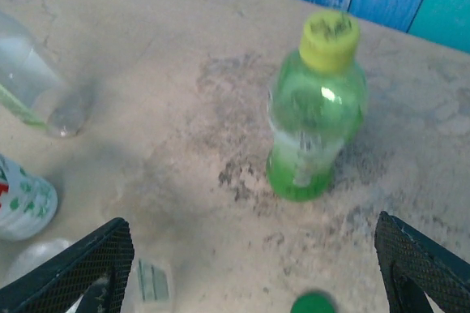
**Question:** If the white bottle at pixel (x=25, y=84) and the translucent green bottle at pixel (x=317, y=103) traded places, would the white bottle at pixel (x=25, y=84) end up to the left or right of the translucent green bottle at pixel (x=317, y=103)?
**Answer:** Right.

**Question:** From the camera's viewpoint, should the white bottle at pixel (x=25, y=84) be moved right or left to close the sideways gap to the dark green round cap at pixel (x=311, y=307)?
**Answer:** Right.

**Question:** If the dark green round cap at pixel (x=311, y=307) were moved to the opposite side of the gripper, would it then be to the left of the gripper from the camera's view?
**Answer:** Yes.

**Question:** Suppose the dark green round cap at pixel (x=311, y=307) were placed in the yellow-green cap at pixel (x=331, y=32)'s spot. Would it appear smaller in the camera image than it does now?
**Answer:** No.

**Question:** With pixel x growing to the right, is the gripper's x-coordinate smaller or larger than the yellow-green cap at pixel (x=331, y=32)'s in the camera image?
**Answer:** Smaller.

**Question:** If the lens is focused on the white bottle at pixel (x=25, y=84), should I tell the photographer to turn the focus farther or nearer to sharpen the translucent green bottle at pixel (x=317, y=103)?
**Answer:** Nearer.

